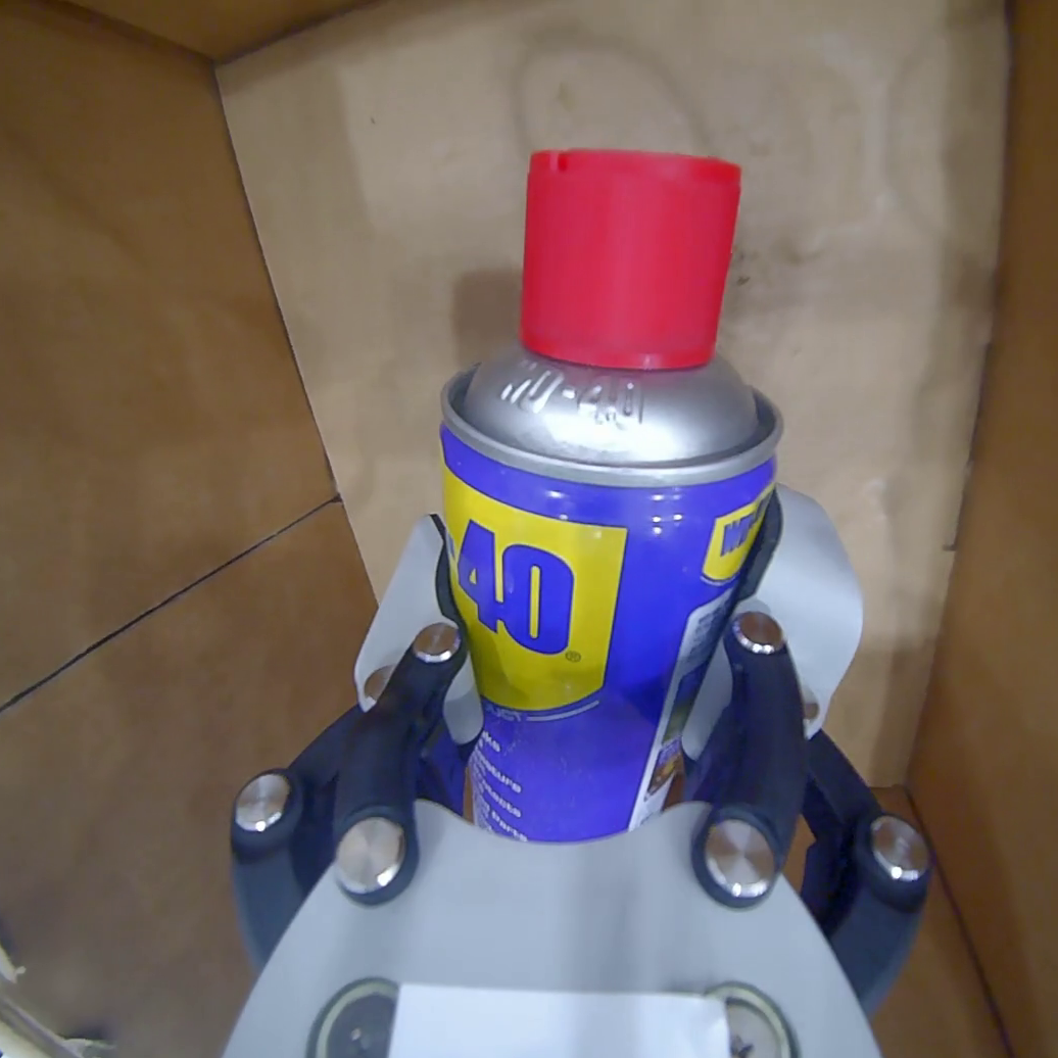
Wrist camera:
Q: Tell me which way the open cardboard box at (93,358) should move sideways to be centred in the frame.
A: right
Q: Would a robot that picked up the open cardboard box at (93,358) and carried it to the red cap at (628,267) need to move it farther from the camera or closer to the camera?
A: closer
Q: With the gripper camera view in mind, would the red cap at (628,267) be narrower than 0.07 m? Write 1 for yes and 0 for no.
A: 1
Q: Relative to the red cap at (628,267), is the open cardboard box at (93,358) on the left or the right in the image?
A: left
